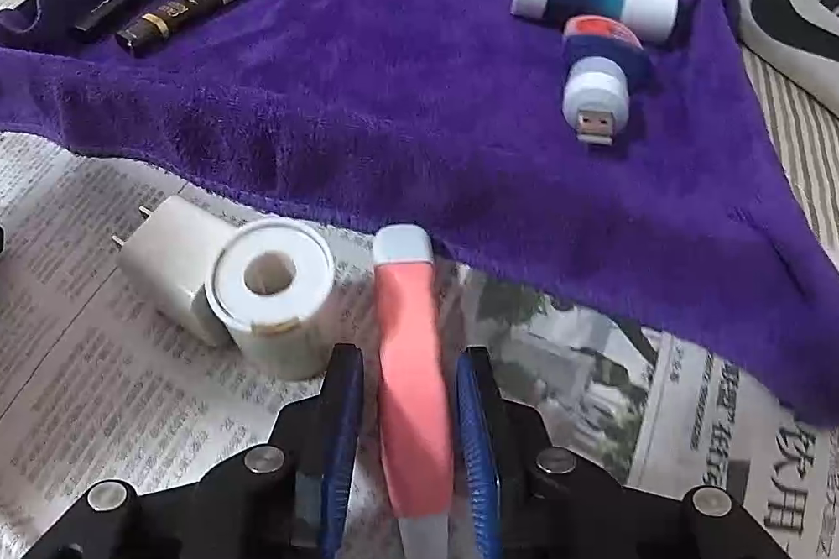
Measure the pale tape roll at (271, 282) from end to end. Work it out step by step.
Real size ≈ 3.6 cm
Edge pixels: (266, 370), (274, 217)
Size in the image = √((274 − 266)² + (370 − 217)²) = 153 px
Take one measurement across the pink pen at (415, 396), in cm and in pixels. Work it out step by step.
Real size ≈ 1.5 cm
Edge pixels: (379, 400), (446, 394)
Size in the image = √((446 − 379)² + (400 − 394)²) = 67 px
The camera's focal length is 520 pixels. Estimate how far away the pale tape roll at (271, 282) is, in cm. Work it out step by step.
Depth = focal length × real size ÷ size in the image = 520 × 3.6 ÷ 153 = 12.2 cm
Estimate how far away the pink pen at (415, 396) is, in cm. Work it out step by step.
Depth = focal length × real size ÷ size in the image = 520 × 1.5 ÷ 67 = 11.6 cm
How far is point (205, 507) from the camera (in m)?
0.064
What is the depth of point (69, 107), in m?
0.156
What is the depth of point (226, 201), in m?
0.159
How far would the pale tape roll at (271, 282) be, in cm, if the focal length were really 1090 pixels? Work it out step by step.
Depth = focal length × real size ÷ size in the image = 1090 × 3.6 ÷ 153 = 25.6 cm
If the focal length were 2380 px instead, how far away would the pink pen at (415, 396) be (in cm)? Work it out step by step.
Depth = focal length × real size ÷ size in the image = 2380 × 1.5 ÷ 67 = 53.3 cm
